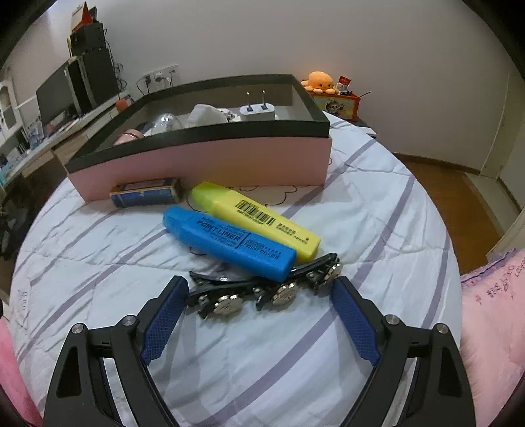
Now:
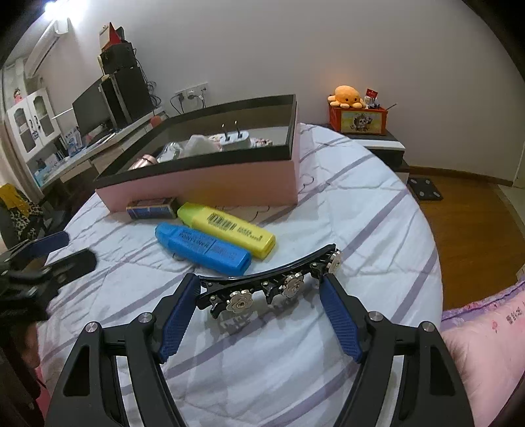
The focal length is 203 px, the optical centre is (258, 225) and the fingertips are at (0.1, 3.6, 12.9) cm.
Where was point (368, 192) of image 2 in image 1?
[386, 175]
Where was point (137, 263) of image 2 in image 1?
[138, 264]
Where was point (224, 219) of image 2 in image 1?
[259, 210]
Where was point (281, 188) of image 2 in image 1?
[314, 168]
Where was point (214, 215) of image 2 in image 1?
[245, 203]
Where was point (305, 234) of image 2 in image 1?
[345, 215]
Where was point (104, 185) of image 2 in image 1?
[80, 167]
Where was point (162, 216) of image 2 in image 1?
[160, 201]
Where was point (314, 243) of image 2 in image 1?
[357, 225]
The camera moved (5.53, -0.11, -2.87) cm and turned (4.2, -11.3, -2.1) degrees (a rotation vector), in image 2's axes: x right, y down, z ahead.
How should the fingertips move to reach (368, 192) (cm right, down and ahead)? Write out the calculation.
Same point in image 1: (386, 175)
Lens distortion: too large to triangulate
Estimated depth: about 17.5 cm
Right of the camera: about 10.7 cm
Down from the camera: about -3.2 cm
From the fingertips = (right, down, depth) - fingertips = (10.7, -3.2, 17.5) - (0.1, 3.6, 12.9) = (10.6, -6.8, 4.6) cm
Between the fingers? no
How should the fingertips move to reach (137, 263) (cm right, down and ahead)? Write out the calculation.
Same point in image 1: (138, 264)
Lens distortion: too large to triangulate
Estimated depth: about 16.8 cm
Right of the camera: about -11.7 cm
Down from the camera: about 3.7 cm
From the fingertips = (right, down, depth) - fingertips = (-11.7, 3.7, 16.8) - (0.1, 3.6, 12.9) = (-11.8, 0.1, 3.9) cm
Between the fingers? no
